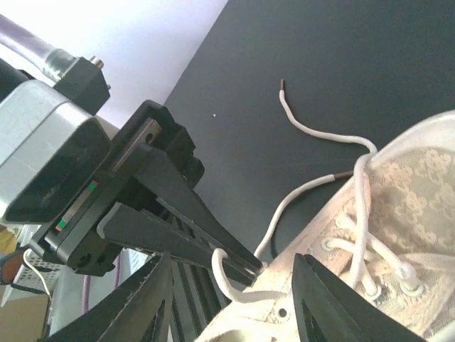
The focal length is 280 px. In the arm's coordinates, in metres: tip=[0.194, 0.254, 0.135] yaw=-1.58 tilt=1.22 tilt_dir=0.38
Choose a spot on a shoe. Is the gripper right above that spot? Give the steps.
Shoe: at (405, 276)
Spot straight below the gripper: (386, 308)
Gap right in the image ≈ 0.030 m
Gap up in the image ≈ 0.005 m
Image right, in the arm's axes = (cos(yaw), sin(yaw)) = (cos(-1.58), sin(-1.58)) = (-0.009, -1.000)
Image up, in the arm's axes = (-sin(yaw), cos(yaw)) = (1.000, -0.009)
Move = gap right · image right + gap up · image up = 0.030 · (-0.009, -1.000) + 0.005 · (1.000, -0.009) = (0.005, -0.030) m
Target = tip + move = (0.194, 0.254) + (0.005, -0.030) = (0.199, 0.224) m
Distance to move = √(0.005² + (-0.030)²) = 0.030 m
Lined up (within 0.02 m)? 0.030 ≥ 0.02, so no
